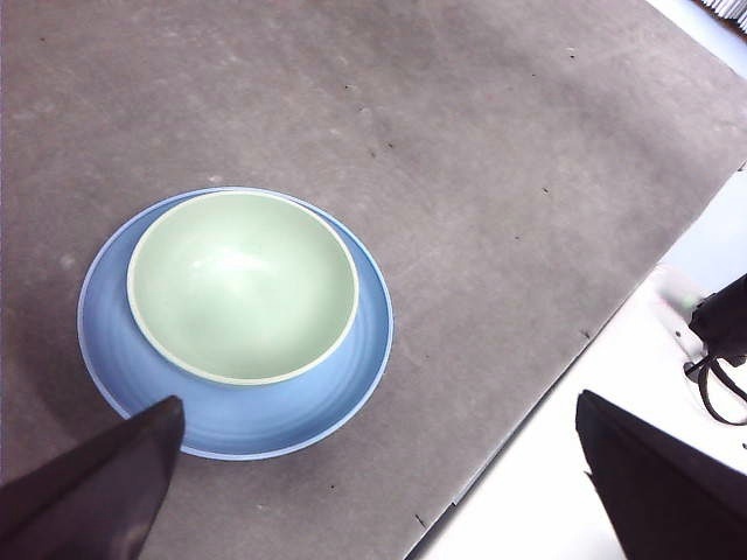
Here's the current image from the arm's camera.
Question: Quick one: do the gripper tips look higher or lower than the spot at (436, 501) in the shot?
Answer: Higher

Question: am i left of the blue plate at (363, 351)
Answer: No

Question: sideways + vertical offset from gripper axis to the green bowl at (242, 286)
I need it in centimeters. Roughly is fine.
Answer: Left 10 cm, down 7 cm

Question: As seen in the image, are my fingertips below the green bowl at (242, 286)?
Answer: Yes

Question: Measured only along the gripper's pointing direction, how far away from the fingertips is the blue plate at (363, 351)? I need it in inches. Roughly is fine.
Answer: Roughly 9 in

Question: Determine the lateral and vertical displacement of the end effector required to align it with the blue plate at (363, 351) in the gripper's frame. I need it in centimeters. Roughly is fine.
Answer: Left 1 cm, down 11 cm

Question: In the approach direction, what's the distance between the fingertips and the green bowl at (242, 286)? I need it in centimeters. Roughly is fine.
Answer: Roughly 25 cm

